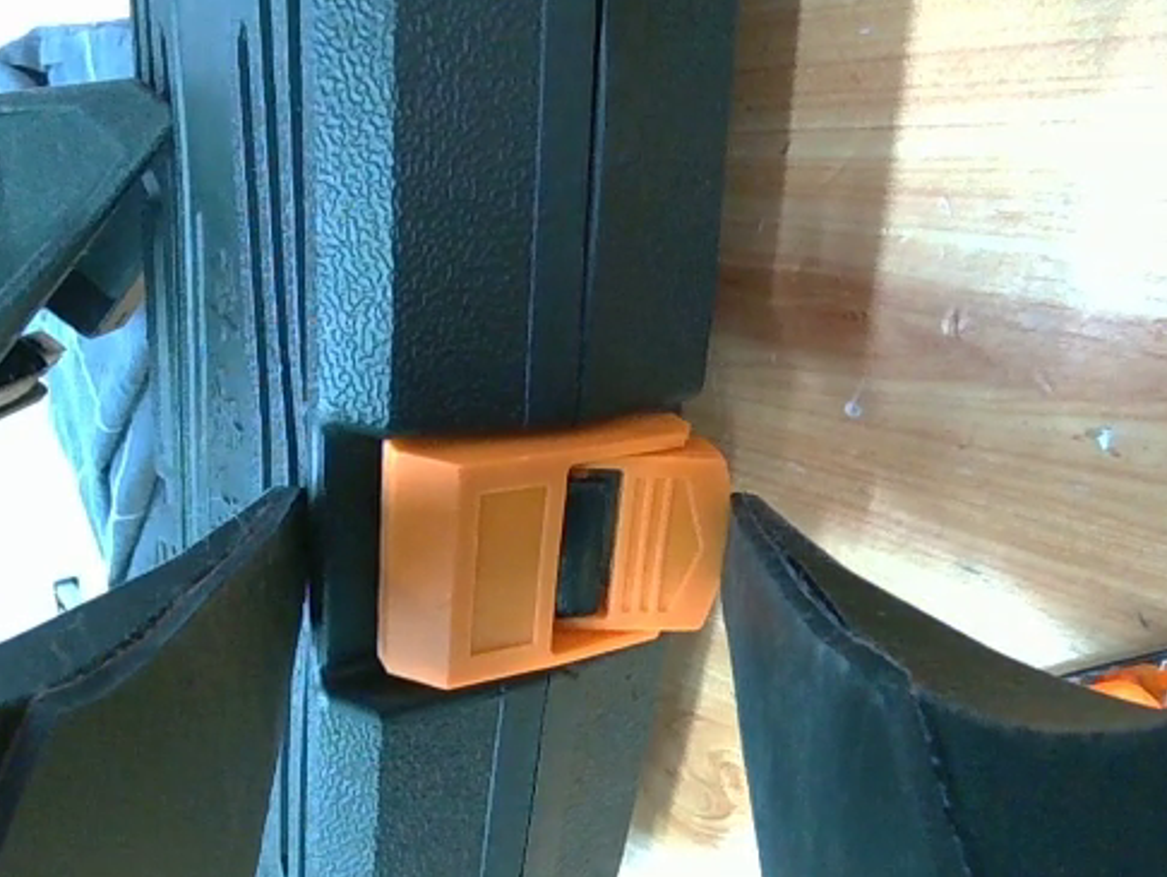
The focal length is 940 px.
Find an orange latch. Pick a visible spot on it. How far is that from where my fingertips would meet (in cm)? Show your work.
Where the fingertips would meet: pixel (519, 517), depth ≈ 14.9 cm
Orange latch: pixel (474, 510), depth ≈ 11.9 cm
Forward = object depth - fingertip depth = 11.9 - 14.9 = -3.0 cm
Right of the fingertips ≈ -0.4 cm
Down from the fingertips ≈ -0.5 cm
Distance = √(forward² + right² + down²) = √((-3.0)² + (-0.4)² + (-0.5)²) = 3.1 cm
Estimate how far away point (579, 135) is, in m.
0.123
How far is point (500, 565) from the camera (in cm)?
12.4
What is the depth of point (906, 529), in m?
0.154
